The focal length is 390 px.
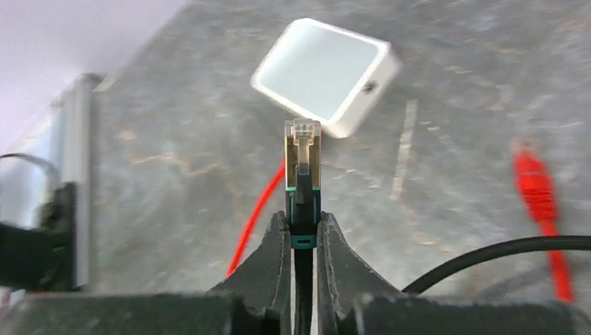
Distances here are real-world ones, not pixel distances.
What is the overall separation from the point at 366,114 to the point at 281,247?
18.9 cm

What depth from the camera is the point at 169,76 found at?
463 millimetres

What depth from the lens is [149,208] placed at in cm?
38.1

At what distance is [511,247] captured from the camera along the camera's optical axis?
19.0cm

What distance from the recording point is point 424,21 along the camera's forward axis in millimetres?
280

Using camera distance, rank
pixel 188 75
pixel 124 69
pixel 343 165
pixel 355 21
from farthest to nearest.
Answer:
pixel 124 69 → pixel 188 75 → pixel 355 21 → pixel 343 165

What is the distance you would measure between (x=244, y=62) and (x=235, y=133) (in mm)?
82

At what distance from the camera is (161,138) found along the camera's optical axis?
41.9cm

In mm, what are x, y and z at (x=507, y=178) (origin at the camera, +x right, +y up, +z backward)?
(114, -6, -205)

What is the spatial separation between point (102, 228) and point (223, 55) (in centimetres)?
22.1

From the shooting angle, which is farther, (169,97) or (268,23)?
(169,97)

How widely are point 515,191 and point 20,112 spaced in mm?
703

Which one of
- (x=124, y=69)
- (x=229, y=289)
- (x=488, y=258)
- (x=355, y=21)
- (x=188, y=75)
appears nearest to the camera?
(x=229, y=289)

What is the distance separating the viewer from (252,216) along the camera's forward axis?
29.8 centimetres

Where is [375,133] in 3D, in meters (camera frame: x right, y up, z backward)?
(0.055, 0.023, -0.266)

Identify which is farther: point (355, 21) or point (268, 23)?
point (268, 23)

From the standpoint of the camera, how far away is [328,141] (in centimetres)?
28.7

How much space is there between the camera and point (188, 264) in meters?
0.32

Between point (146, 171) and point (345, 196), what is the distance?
0.24 metres

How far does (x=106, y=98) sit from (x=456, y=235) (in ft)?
1.62

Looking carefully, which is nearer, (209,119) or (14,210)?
(209,119)

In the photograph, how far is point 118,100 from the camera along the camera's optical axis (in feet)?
1.69

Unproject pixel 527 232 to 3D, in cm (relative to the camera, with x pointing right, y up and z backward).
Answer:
(11.6, -3.2, -19.0)
